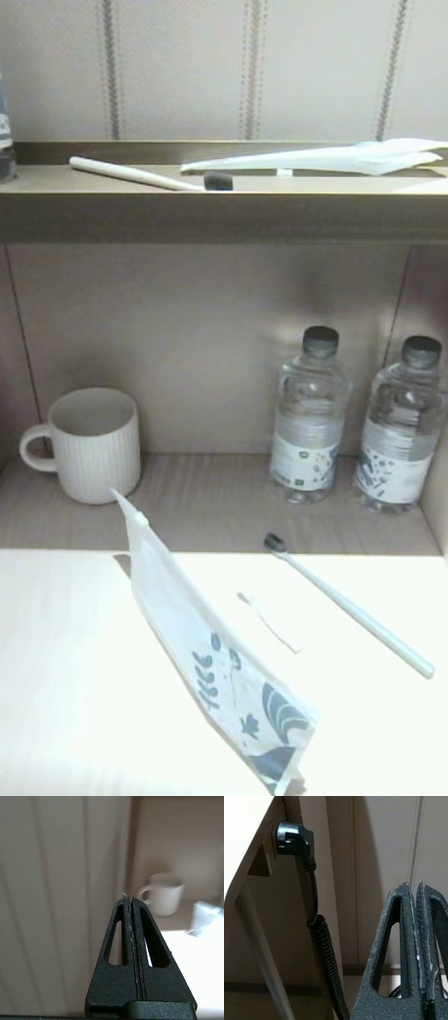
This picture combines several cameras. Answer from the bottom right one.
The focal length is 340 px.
Input: How far apart are point (358, 958) and point (240, 1016) in real space, point to point (mm)? Use a full sentence.
Output: In the real scene, point (358, 958) and point (240, 1016) are separated by 412 mm, point to point.
Input: How far apart are point (332, 884) and point (240, 979) in real space, point to point (mm)? Use a full sentence.
Output: In the real scene, point (332, 884) and point (240, 979) are separated by 554 mm, point to point.
Input: How far apart are point (327, 828) and point (357, 872) in real space, point to point (mm)? Use a full sentence.
Output: In the real scene, point (327, 828) and point (357, 872) are separated by 163 mm, point to point.
Input: Where along the depth axis is point (332, 884), counting from the camera (mm)? Use a full sentence.
Output: Relative to the camera, point (332, 884) sits at a depth of 845 mm.
